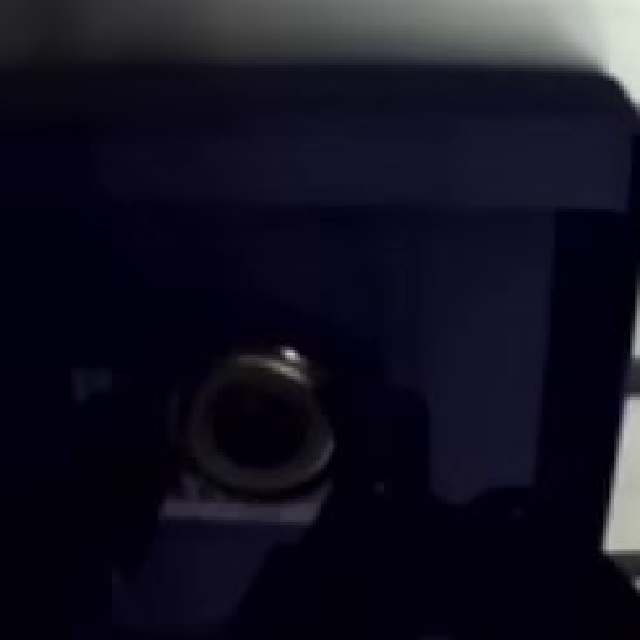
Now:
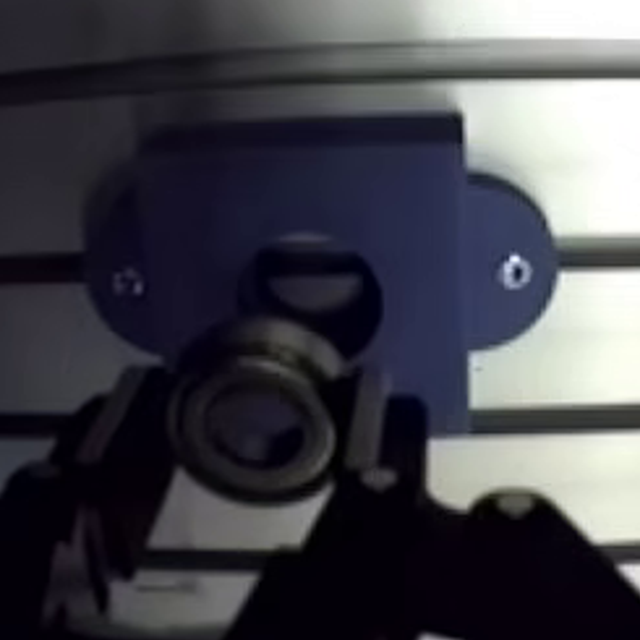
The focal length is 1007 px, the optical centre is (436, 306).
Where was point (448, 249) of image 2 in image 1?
out of view
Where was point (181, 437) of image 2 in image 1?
on the gripper
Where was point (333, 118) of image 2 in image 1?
out of view
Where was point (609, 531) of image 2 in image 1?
out of view
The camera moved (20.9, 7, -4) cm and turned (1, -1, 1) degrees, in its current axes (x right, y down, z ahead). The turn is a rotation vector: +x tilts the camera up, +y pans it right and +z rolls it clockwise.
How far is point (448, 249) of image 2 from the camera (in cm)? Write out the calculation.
Same point in image 1: out of view, so can't triangulate
Depth ≈ 22.6 cm
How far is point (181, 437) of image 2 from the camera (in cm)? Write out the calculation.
Same point in image 1: it moves with the camera, so can't triangulate
Depth ≈ 17.0 cm
